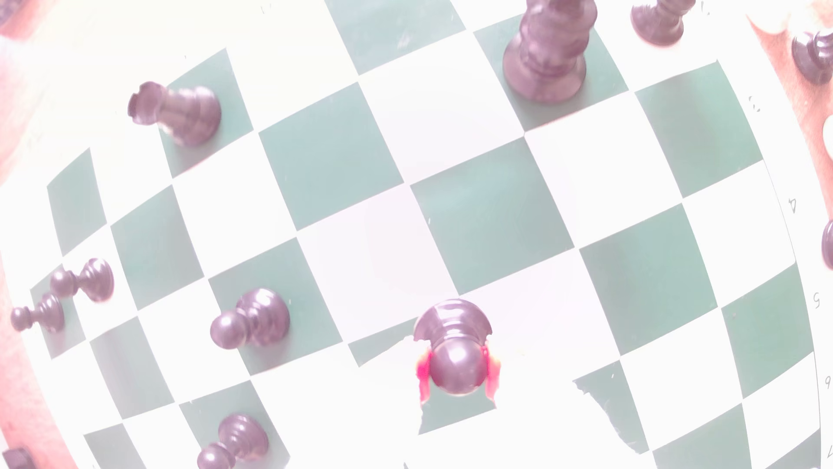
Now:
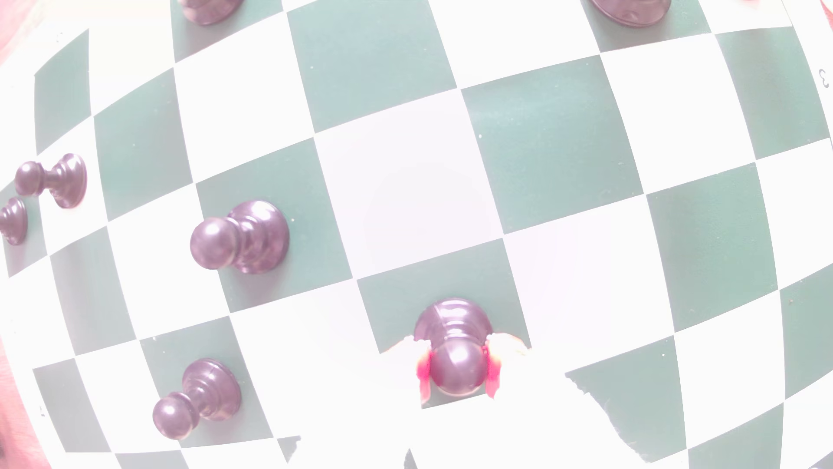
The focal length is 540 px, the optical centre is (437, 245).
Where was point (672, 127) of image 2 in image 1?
[596, 185]
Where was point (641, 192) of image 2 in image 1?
[572, 246]
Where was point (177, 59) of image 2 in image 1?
[174, 175]
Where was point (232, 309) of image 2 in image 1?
[251, 373]
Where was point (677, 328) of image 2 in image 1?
[622, 353]
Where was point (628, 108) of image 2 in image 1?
[554, 176]
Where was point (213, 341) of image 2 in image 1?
[239, 400]
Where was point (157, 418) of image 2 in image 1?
[201, 464]
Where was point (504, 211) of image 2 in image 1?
[456, 277]
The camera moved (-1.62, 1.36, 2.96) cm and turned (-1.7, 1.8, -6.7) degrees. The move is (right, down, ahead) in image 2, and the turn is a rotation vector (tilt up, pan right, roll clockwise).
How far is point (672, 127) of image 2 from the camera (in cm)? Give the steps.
Same point in image 1: (596, 185)
Lens distortion: too large to triangulate
Depth by eye ≈ 12.2 cm
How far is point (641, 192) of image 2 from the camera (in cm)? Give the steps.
Same point in image 1: (572, 246)
Lens distortion: too large to triangulate
Depth by eye ≈ 12.4 cm
